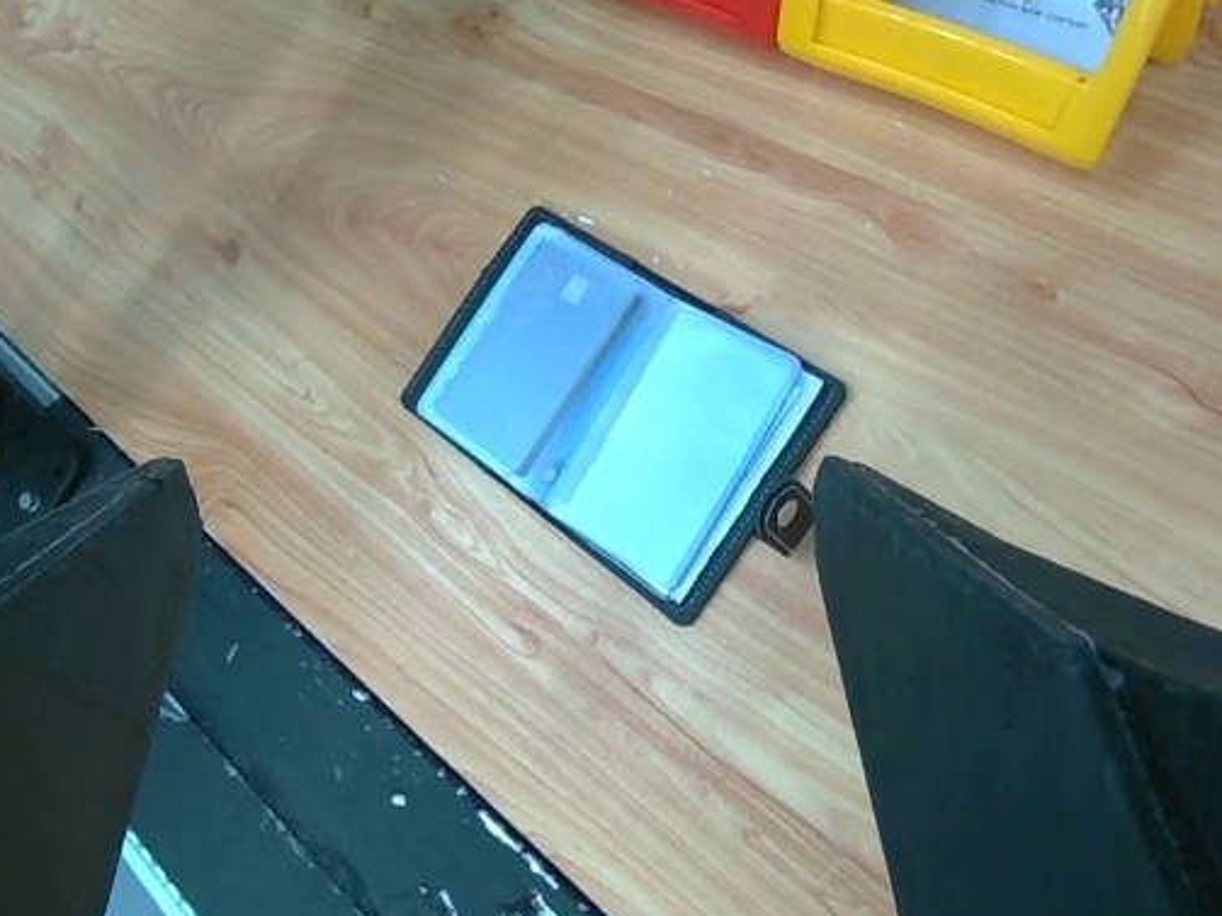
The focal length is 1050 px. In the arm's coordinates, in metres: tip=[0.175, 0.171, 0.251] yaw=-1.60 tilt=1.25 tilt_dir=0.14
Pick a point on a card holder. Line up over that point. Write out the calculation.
Card holder: at (637, 414)
Where the gripper would land: (808, 620)
Error right in the image: about -0.055 m
Error up in the image: about 0.077 m
Image right, in the arm's axes = (cos(yaw), sin(yaw)) = (cos(-1.60), sin(-1.60)) = (-0.029, -1.000)
Image up, in the arm's axes = (-sin(yaw), cos(yaw)) = (1.000, -0.029)
Move = error right * image right + error up * image up = -0.055 * (-0.029, -1.000) + 0.077 * (1.000, -0.029) = (0.079, 0.053) m
Goal = tip + move = (0.175, 0.171) + (0.079, 0.053) = (0.254, 0.224) m
Distance to move = sqrt(0.079^2 + 0.053^2) = 0.095 m
Lined up before moving (within 0.02 m)? 0.095 >= 0.02, so no
